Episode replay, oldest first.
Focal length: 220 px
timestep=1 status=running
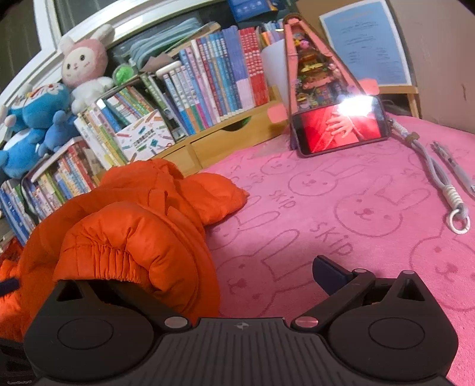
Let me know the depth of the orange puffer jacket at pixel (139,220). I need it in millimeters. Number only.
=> 88
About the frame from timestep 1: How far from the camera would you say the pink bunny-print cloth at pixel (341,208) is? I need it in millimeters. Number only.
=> 209
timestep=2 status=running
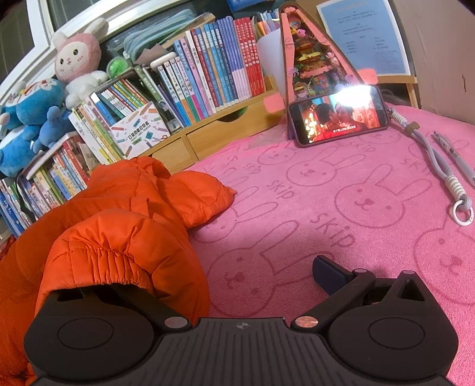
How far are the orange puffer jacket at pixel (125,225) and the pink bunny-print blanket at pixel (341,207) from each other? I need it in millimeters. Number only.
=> 177
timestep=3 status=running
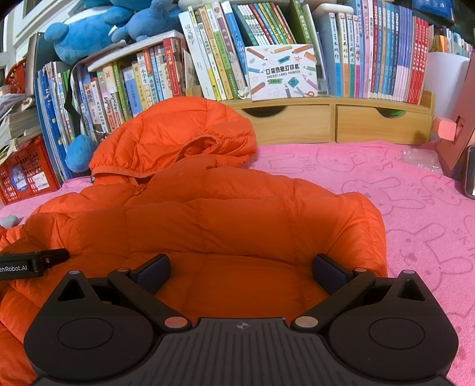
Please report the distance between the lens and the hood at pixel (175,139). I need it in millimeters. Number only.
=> 305
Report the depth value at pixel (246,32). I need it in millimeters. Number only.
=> 321
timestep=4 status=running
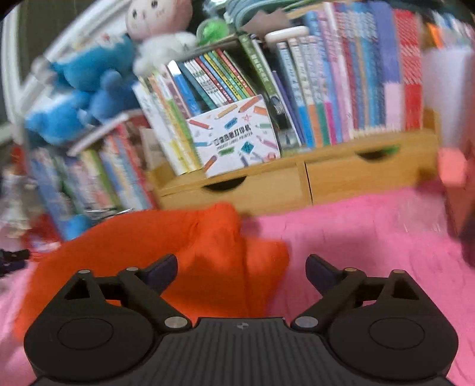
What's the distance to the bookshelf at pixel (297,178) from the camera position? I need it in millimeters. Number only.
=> 305
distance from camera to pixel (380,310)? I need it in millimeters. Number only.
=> 55
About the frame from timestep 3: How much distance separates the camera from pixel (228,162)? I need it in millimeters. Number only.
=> 250
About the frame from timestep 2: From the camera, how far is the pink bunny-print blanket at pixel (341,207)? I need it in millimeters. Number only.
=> 192
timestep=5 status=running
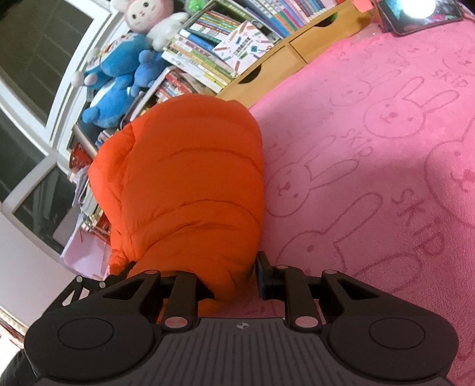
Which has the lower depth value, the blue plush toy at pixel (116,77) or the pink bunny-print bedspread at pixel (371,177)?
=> pink bunny-print bedspread
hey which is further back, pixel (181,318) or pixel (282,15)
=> pixel (282,15)
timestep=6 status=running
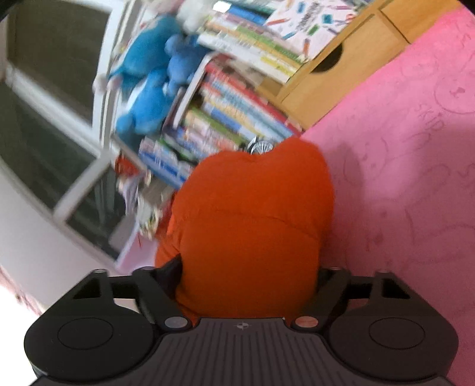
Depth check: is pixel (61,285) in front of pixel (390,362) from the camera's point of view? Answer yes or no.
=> no
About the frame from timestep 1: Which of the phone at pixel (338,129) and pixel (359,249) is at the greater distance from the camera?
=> phone at pixel (338,129)
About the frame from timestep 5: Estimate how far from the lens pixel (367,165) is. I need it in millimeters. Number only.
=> 158
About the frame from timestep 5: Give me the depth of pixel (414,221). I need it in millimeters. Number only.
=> 103
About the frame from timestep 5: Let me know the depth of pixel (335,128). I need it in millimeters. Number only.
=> 219
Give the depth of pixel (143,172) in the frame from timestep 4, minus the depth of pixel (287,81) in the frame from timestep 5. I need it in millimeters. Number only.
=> -88
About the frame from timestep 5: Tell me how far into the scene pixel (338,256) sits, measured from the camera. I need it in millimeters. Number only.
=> 133
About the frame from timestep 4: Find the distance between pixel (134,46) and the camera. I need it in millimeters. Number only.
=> 334
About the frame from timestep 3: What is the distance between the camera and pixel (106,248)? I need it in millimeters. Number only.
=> 162
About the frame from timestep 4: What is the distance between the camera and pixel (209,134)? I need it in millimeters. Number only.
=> 302
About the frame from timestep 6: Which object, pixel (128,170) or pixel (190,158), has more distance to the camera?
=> pixel (128,170)
